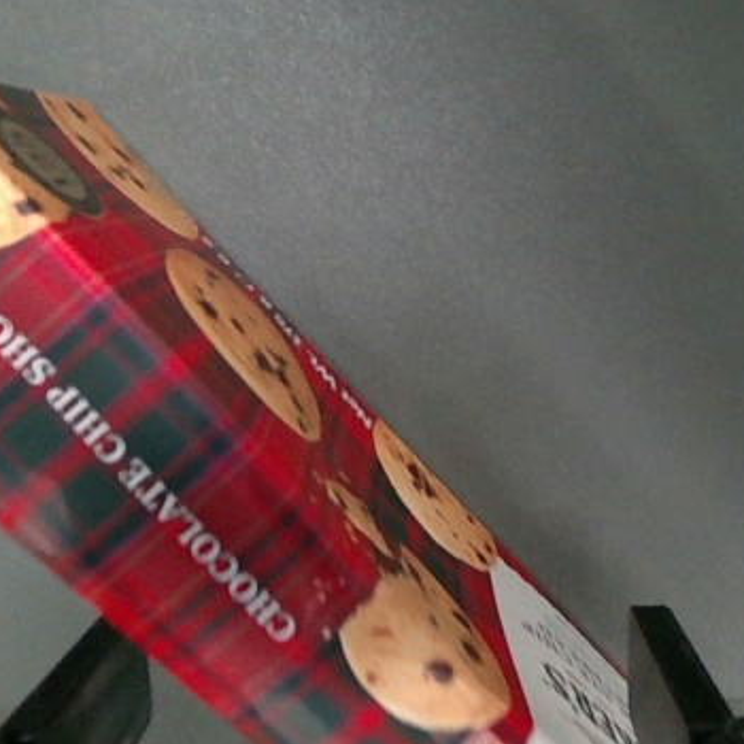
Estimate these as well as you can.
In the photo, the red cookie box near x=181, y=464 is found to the left of the gripper.
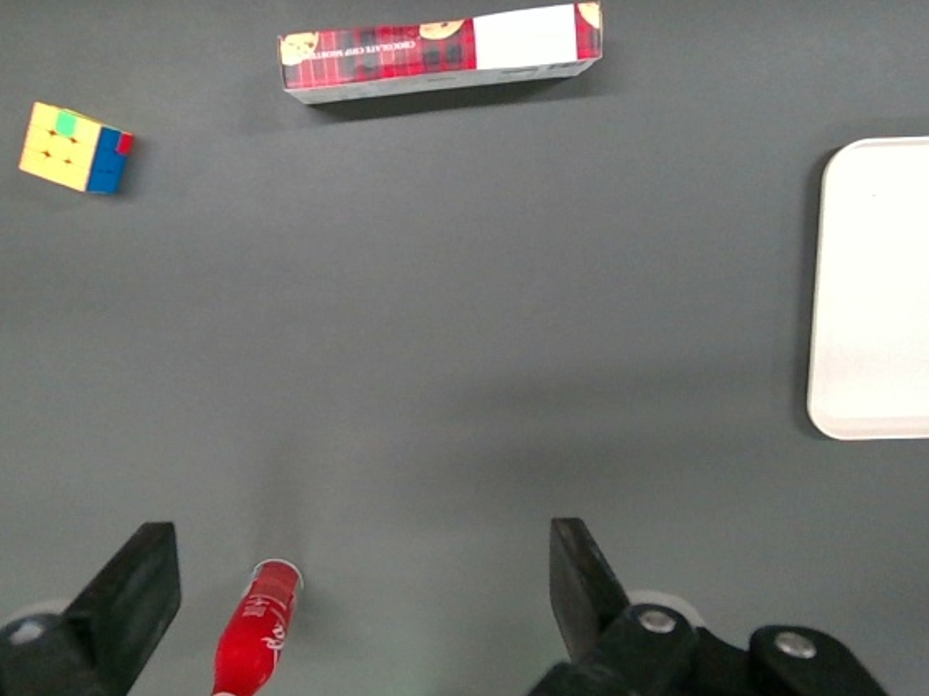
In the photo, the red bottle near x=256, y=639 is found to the left of the gripper.
